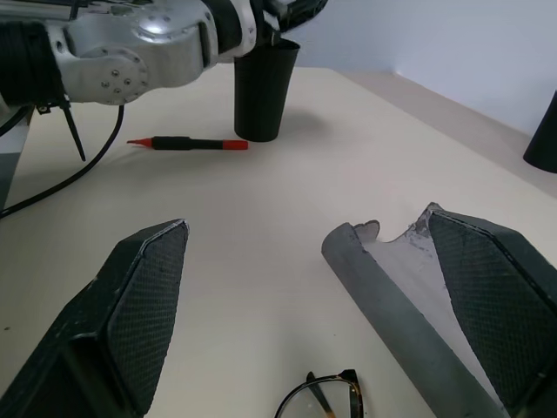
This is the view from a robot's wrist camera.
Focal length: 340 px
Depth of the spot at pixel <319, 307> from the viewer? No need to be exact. 24 centimetres
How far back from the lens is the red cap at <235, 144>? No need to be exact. 42 centimetres
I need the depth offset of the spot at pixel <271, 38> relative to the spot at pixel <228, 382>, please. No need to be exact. 16 centimetres
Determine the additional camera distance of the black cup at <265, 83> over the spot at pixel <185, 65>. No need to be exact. 10 centimetres
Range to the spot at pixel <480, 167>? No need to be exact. 48 centimetres
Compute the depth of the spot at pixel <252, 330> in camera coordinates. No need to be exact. 22 centimetres
